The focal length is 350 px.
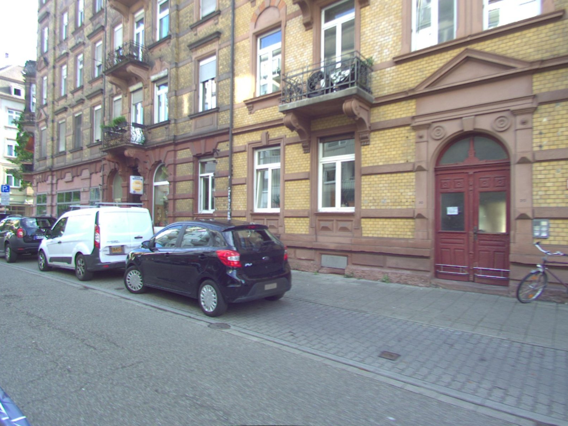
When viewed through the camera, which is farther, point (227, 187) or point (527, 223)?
point (227, 187)

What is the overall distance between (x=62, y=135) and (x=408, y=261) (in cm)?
2227

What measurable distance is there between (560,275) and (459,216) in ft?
7.13

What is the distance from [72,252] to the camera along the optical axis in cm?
874

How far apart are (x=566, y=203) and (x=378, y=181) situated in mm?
3639

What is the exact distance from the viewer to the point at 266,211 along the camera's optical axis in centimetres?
1132

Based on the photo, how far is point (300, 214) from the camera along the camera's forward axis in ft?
33.5

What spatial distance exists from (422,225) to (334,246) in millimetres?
2285

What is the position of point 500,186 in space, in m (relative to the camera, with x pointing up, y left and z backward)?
(0.54, -4.50, -7.56)

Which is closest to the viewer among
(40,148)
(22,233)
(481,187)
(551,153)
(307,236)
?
(551,153)

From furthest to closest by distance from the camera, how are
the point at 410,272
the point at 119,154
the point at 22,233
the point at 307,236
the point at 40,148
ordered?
the point at 40,148 → the point at 119,154 → the point at 22,233 → the point at 307,236 → the point at 410,272

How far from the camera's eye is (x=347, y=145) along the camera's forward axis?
11673 mm

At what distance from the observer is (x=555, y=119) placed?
6.78 m

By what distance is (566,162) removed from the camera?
6.70m

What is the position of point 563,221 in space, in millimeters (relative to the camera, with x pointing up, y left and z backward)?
(-152, -5127, -6713)

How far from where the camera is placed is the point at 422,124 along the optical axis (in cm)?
822

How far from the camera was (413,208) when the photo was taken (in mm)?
8372

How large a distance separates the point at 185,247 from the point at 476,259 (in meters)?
6.11

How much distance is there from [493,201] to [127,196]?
1460 centimetres

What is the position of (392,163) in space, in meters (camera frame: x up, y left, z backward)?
(1.16, -2.62, -8.71)

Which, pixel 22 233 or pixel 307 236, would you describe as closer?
pixel 307 236

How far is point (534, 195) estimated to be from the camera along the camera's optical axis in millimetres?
6987

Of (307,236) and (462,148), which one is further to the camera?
(307,236)
